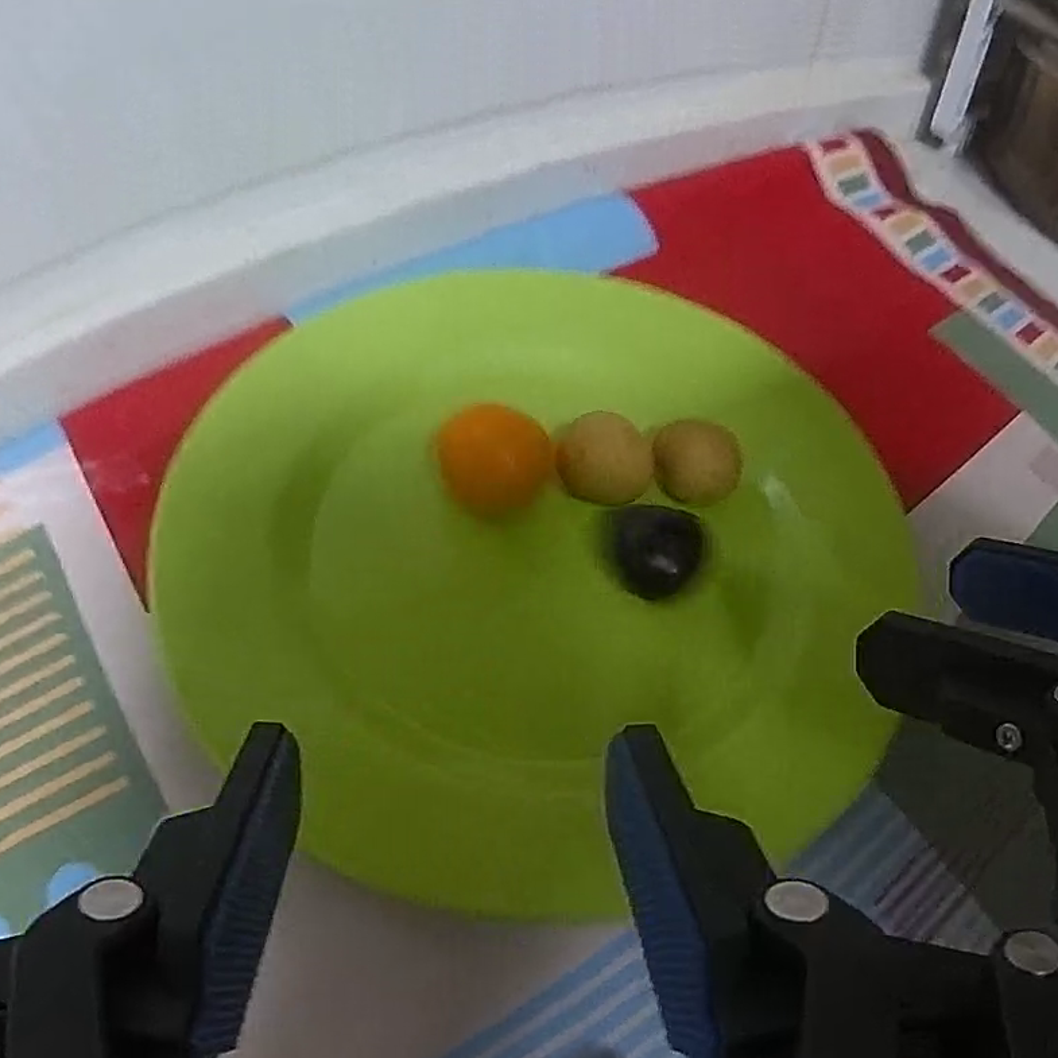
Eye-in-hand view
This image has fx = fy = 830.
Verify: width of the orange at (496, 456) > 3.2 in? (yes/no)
no
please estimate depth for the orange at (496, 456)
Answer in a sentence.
From where the picture was taken, the orange at (496, 456) is about 9.0 in away.
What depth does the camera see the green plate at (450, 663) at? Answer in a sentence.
The green plate at (450, 663) has a depth from the camera of 8.4 in.
